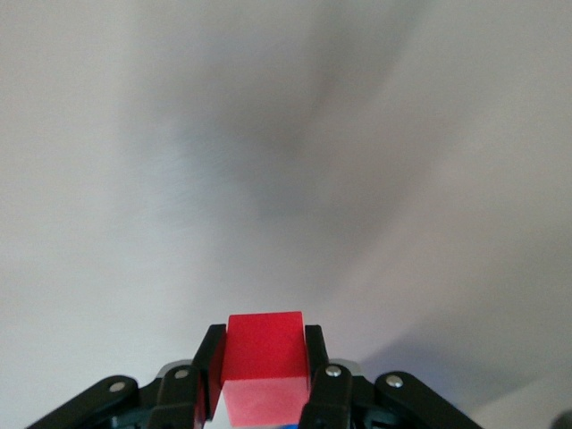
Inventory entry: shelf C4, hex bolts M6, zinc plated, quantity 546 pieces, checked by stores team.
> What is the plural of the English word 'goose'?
Geese
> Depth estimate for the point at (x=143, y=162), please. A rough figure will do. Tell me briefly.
0.27 m or so.
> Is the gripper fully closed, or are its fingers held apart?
Partly open, held apart by an object
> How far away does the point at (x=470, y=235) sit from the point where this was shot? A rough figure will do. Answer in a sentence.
It's about 0.33 m away.
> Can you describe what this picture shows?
A black two-fingered gripper holds a red block in front of a plain, blurry greyish-white background with soft shadows.
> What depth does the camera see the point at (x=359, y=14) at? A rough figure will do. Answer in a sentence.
Its depth is about 0.22 m.
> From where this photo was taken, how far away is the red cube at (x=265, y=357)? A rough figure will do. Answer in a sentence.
It's roughly 0.14 m from the lens.
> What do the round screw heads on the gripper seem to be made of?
Metal
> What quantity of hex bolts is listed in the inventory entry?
546 pieces
